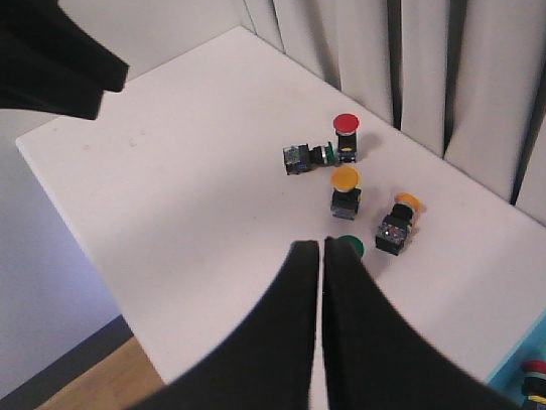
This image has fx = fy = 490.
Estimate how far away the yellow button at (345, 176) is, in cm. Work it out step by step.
Physical size: about 3.6 cm
Endpoints: (335, 187), (354, 169)
Apparent size = sqrt((354 - 335)^2 + (187 - 169)^2) = 26 px
Distance from the camera = focal length * physical size / apparent size = 490 * 3.6 / 26 = 67.8 cm
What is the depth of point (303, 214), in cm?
72.7
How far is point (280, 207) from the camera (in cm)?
74.0
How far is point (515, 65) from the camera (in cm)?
54.3
